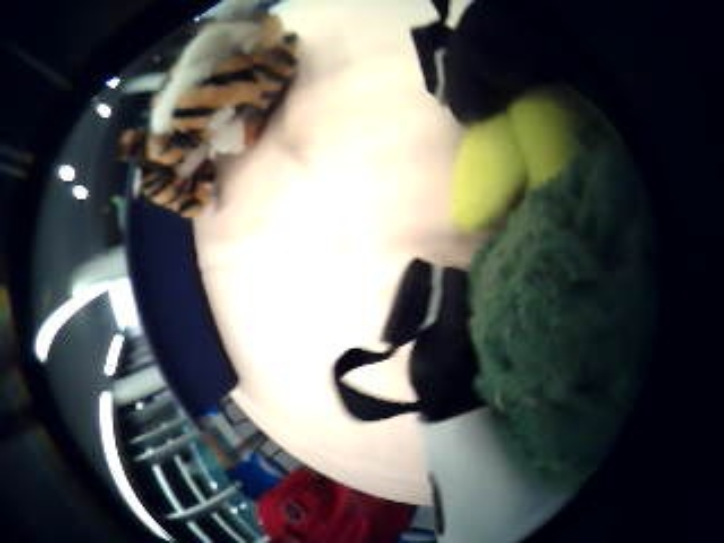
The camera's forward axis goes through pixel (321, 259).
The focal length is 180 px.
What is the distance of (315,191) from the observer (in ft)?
0.288

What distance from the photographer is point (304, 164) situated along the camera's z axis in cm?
8.8

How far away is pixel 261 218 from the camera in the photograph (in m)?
0.114

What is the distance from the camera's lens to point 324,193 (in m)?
0.085

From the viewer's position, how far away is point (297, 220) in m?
0.097

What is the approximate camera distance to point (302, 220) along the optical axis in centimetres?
9.5
